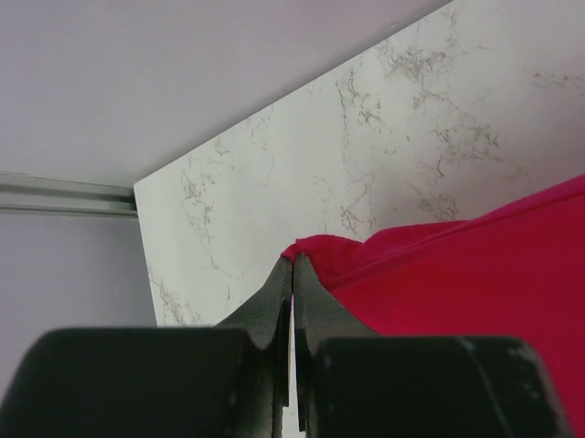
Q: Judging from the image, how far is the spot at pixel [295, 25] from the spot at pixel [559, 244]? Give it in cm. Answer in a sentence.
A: The spot at pixel [295, 25] and the spot at pixel [559, 244] sit about 19.7 cm from each other.
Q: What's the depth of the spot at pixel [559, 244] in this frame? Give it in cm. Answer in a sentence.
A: The scene depth at the spot at pixel [559, 244] is 16.5 cm.
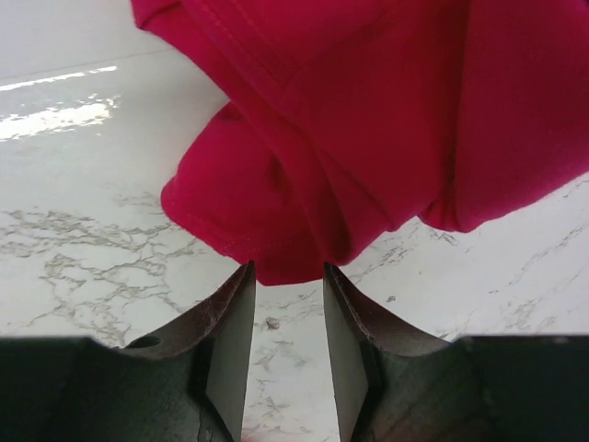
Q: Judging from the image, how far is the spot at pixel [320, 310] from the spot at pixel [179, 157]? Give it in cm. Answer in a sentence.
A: The spot at pixel [320, 310] and the spot at pixel [179, 157] sit about 13.2 cm from each other.
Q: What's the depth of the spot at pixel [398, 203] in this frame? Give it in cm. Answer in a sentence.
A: The scene depth at the spot at pixel [398, 203] is 11.8 cm.
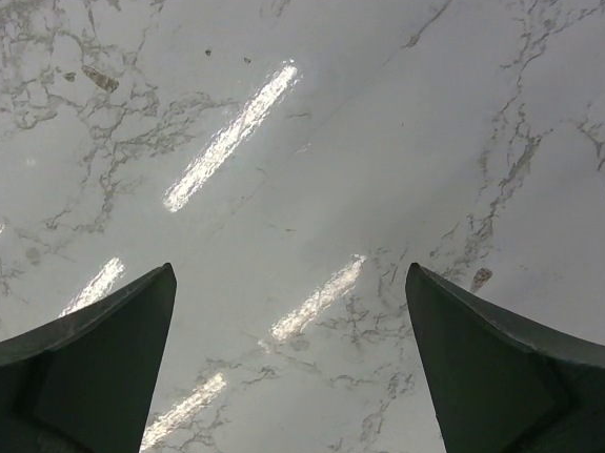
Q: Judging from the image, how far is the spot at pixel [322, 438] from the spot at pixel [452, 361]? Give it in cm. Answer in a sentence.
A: The spot at pixel [322, 438] and the spot at pixel [452, 361] sit about 17.5 cm from each other.
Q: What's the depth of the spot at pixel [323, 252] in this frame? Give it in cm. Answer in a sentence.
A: The scene depth at the spot at pixel [323, 252] is 22.7 cm.
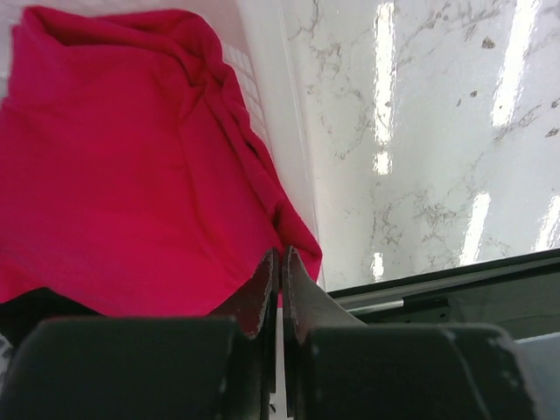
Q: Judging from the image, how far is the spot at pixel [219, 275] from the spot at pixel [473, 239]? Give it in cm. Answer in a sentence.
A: The spot at pixel [219, 275] and the spot at pixel [473, 239] sit about 24.7 cm from each other.
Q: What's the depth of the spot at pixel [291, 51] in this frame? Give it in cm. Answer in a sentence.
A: The scene depth at the spot at pixel [291, 51] is 22.1 cm.
